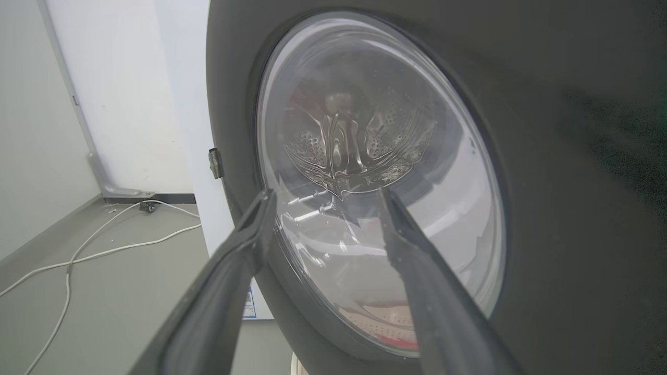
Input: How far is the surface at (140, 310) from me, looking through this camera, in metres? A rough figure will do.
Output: roughly 0.67 m
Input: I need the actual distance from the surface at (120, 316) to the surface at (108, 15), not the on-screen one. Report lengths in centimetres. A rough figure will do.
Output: roughly 93 cm
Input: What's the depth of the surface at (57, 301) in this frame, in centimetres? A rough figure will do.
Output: roughly 68 cm
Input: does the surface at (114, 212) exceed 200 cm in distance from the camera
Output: no
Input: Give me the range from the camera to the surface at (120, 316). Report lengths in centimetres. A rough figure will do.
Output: roughly 65 cm
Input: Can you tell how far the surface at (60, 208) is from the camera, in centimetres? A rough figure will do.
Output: roughly 89 cm
